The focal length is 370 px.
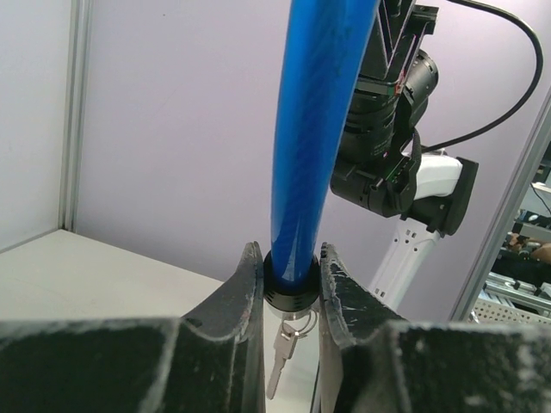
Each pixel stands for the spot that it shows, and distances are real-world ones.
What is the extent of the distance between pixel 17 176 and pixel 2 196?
52mm

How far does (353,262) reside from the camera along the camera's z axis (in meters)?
0.889

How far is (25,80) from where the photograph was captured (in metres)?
0.787

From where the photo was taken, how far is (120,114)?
0.918m

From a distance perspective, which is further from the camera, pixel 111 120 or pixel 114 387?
pixel 111 120

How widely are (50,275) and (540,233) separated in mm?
1144

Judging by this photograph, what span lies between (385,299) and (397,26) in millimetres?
418

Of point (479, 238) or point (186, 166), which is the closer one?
point (479, 238)

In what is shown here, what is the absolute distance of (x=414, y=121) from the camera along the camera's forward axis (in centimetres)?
34.6

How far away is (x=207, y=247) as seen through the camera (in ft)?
3.149

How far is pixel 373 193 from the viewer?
0.348 meters

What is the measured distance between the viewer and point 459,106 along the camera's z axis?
0.757 m

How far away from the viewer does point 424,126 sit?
781mm

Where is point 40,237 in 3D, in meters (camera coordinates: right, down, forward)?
(-0.561, 0.075, 0.915)

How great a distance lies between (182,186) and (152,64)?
28.9cm

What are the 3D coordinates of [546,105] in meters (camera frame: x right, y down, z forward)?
(0.561, -0.210, 0.725)

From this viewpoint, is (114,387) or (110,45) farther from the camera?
(110,45)
